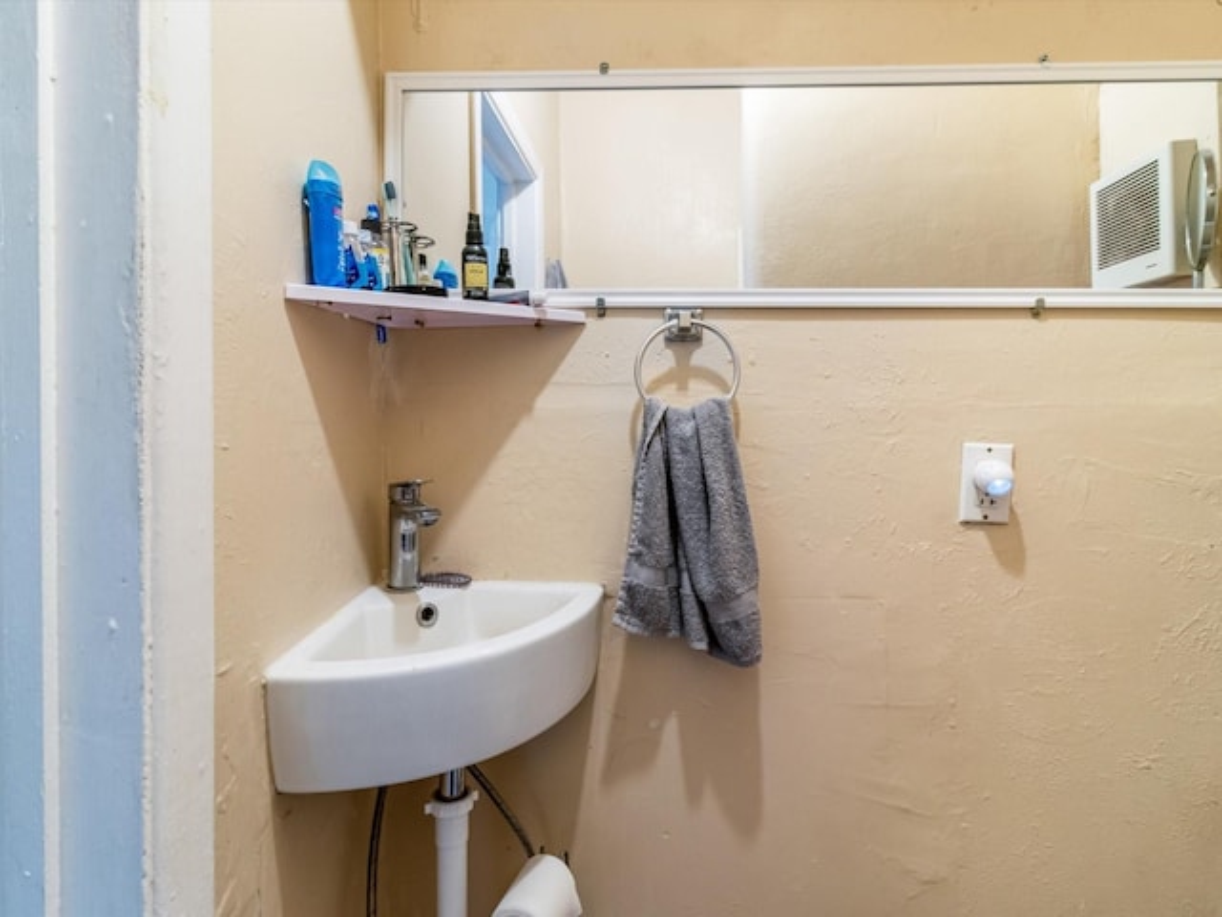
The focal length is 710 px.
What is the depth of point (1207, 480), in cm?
104.2
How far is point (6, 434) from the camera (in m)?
0.56
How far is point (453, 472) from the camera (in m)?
1.09
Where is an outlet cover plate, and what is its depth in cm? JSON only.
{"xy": [969, 488], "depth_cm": 105.0}
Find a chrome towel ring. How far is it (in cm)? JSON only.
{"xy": [686, 333], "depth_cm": 104.8}
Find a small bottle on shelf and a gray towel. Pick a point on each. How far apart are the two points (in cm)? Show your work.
Small bottle on shelf: at (474, 262), depth: about 99.8 cm
Gray towel: at (692, 535), depth: about 100.2 cm
Difference in the image plane: about 49.0 cm
Depth difference = 100.2 - 99.8 = 0.4 cm
Total distance = sqrt(difference in the image plane^2 + depth difference^2) = sqrt(49.0^2 + 0.4^2) = 49.0 cm
